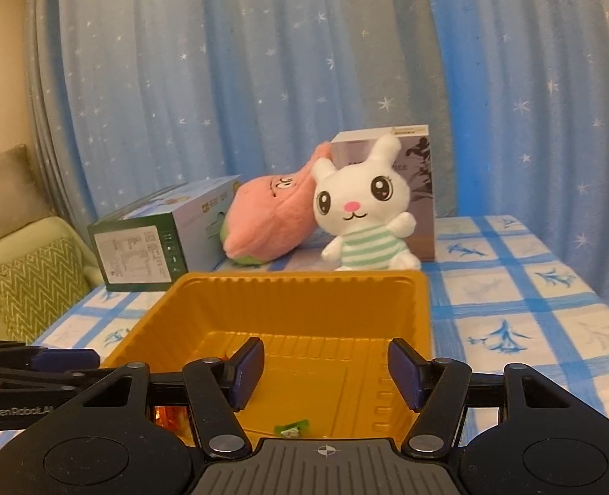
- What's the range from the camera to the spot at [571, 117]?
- about 0.443 m
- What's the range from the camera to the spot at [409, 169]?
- about 0.425 m
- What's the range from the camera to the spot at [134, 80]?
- about 0.861 m
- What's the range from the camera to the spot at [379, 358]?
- about 0.304 m
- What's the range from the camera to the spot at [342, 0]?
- about 0.509 m
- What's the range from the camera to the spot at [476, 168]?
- about 0.600 m
